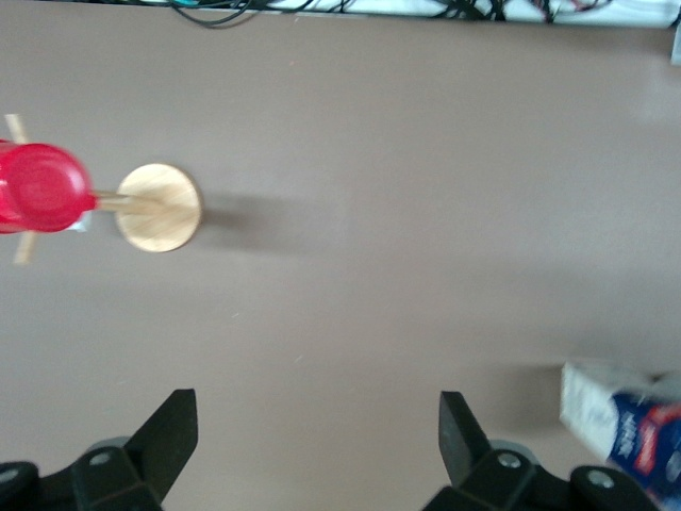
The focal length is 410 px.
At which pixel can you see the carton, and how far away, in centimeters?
(628, 426), 40.5 centimeters

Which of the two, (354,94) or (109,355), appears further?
(109,355)

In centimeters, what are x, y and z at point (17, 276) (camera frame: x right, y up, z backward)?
(-49.5, -2.5, -62.0)

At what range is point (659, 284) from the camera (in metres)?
0.521

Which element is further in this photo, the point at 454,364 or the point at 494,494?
the point at 454,364

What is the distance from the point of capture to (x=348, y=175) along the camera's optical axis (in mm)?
556

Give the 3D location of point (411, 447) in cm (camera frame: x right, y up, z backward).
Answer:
(9.3, -26.0, -56.9)

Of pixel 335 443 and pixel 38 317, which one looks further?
pixel 38 317

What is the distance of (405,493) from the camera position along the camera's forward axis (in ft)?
1.883

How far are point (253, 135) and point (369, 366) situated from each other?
1.168ft

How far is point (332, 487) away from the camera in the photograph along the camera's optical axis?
58.5cm

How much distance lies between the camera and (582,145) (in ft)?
1.709

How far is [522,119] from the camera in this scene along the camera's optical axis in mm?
527

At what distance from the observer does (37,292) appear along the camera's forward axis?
2.029 ft

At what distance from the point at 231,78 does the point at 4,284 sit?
46.6 cm

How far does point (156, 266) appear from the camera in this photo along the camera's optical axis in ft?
1.951

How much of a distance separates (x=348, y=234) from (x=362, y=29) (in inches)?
10.72

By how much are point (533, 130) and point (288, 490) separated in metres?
0.599
